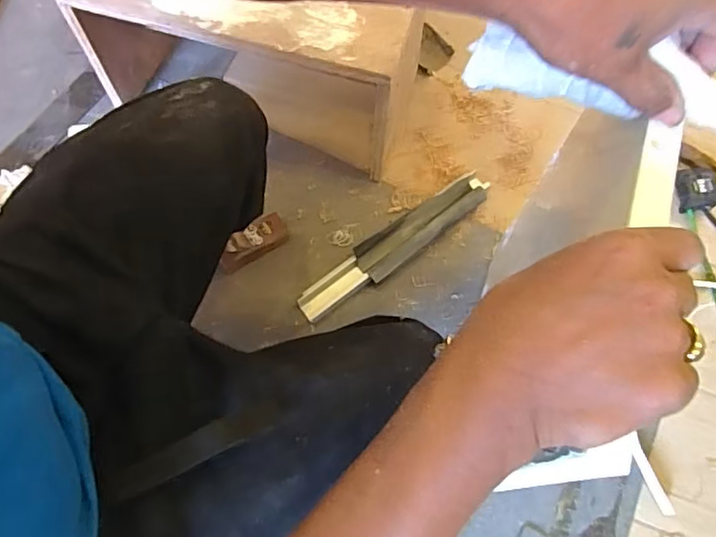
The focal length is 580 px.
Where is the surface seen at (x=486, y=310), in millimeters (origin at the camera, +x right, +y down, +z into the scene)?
(60, 19, 269)

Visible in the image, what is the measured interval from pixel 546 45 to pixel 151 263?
1.248 ft

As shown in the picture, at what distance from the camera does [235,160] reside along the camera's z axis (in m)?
0.576

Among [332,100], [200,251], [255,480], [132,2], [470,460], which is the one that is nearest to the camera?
[470,460]

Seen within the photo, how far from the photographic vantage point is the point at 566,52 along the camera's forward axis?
0.959 feet

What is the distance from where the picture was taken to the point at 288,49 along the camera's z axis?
0.712m

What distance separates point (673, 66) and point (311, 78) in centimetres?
72.4

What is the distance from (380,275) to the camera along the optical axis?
83.3 cm

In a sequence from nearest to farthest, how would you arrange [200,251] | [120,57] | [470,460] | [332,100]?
[470,460] < [200,251] < [120,57] < [332,100]

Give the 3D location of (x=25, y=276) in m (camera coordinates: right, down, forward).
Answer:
(-0.276, 0.006, 0.496)

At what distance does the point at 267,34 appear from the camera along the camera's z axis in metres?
0.716

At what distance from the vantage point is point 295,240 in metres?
0.865

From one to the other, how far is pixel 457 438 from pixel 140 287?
35.7cm

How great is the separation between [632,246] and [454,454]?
0.121m

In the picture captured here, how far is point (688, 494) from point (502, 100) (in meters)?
0.648

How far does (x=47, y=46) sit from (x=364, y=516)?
1.017 metres

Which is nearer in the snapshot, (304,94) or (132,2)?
(132,2)

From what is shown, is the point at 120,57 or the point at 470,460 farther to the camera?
the point at 120,57

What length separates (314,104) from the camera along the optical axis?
0.959m

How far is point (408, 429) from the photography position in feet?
0.851

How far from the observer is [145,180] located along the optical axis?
54.3 cm

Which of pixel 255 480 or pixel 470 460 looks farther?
pixel 255 480

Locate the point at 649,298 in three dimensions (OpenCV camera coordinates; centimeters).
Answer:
(12.5, 1.3, 24.6)
